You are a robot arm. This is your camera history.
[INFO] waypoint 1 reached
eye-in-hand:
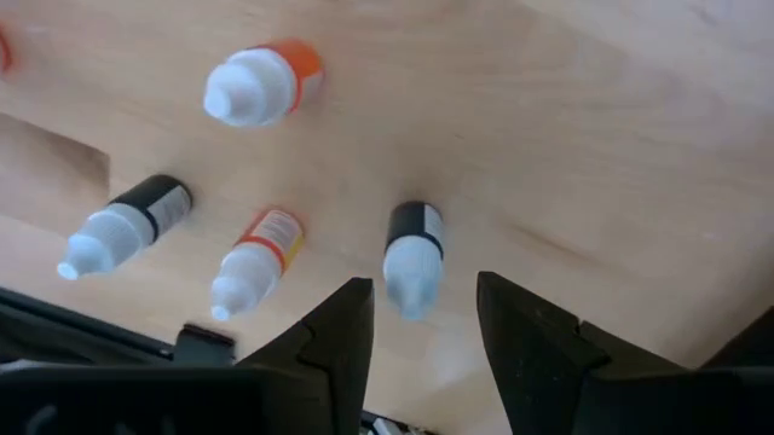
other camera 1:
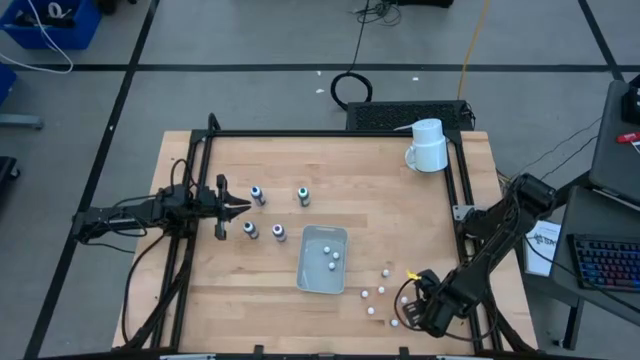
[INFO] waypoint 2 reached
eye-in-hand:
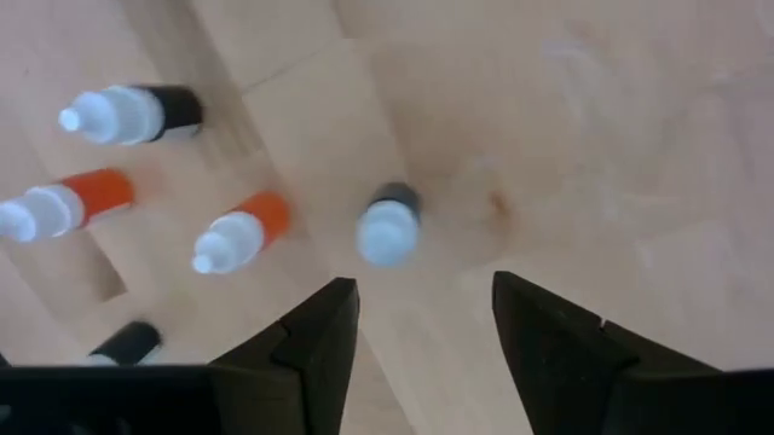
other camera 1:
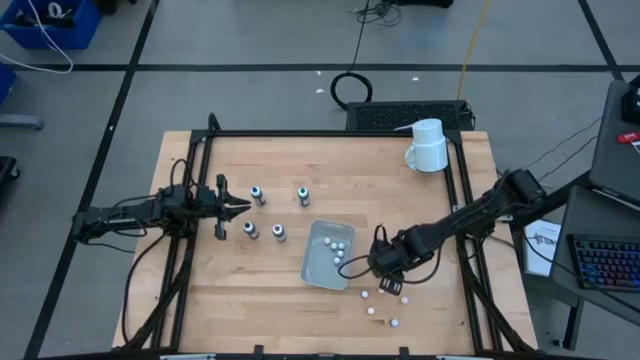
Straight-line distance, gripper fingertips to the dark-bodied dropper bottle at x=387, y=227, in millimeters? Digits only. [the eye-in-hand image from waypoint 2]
20
